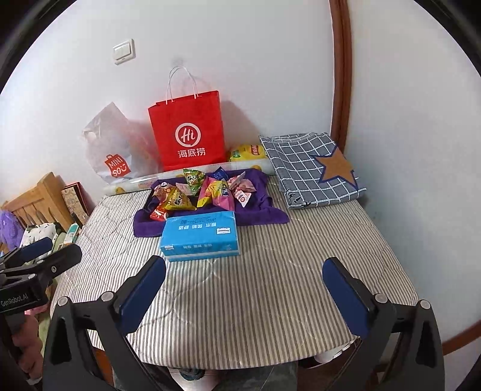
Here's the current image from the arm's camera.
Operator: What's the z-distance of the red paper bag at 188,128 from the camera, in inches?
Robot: 20.9 in
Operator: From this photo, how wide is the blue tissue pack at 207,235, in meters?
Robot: 0.095 m
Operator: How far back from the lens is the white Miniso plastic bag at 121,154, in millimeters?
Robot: 508 mm
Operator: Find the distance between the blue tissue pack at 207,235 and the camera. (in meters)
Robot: 0.345 m
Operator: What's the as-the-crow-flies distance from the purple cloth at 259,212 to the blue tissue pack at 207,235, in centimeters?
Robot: 13.5 cm
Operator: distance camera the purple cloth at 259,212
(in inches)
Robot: 16.6 in
